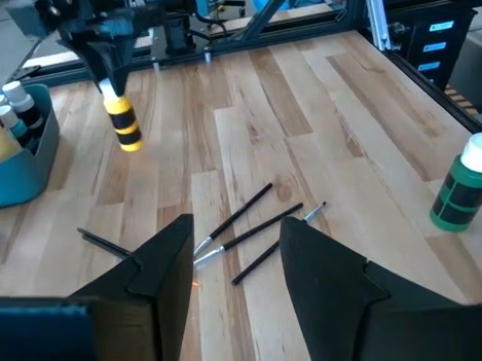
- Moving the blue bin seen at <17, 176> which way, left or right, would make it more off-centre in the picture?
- left
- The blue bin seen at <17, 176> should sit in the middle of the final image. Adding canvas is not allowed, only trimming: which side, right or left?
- right
